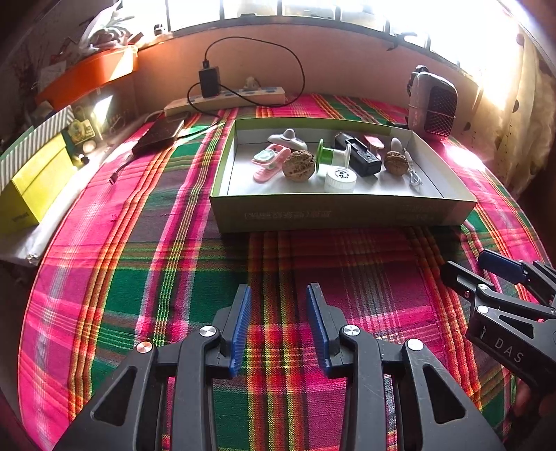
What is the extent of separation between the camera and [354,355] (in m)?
0.065

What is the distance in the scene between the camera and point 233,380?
0.094m

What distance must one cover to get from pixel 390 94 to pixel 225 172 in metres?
0.557

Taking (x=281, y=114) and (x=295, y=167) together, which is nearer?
(x=295, y=167)

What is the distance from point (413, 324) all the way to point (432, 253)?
69 millimetres

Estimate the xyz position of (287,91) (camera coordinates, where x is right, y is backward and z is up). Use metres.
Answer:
(0.025, -0.451, 0.365)

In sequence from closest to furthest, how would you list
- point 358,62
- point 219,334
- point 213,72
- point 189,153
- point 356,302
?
point 219,334
point 356,302
point 189,153
point 213,72
point 358,62

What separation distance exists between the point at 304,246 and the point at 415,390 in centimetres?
11.8

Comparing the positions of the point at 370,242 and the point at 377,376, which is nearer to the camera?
the point at 377,376

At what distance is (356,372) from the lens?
0.055 m

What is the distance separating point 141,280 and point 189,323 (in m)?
0.053

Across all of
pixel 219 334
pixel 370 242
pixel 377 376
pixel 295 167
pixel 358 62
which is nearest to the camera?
pixel 377 376

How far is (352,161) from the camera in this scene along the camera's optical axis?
207 mm

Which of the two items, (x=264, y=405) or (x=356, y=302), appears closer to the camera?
(x=264, y=405)

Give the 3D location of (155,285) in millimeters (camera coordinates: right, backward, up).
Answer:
(-86, -129, -35)

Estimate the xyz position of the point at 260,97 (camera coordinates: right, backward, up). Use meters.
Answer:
(-0.035, -0.357, 0.272)

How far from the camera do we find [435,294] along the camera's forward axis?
0.400ft

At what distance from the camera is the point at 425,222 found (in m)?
0.156

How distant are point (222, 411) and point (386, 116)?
0.536m

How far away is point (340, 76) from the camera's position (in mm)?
415

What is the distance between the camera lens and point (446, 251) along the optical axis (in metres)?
0.145

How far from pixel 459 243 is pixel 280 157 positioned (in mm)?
195

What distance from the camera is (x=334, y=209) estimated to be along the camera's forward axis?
0.140 meters
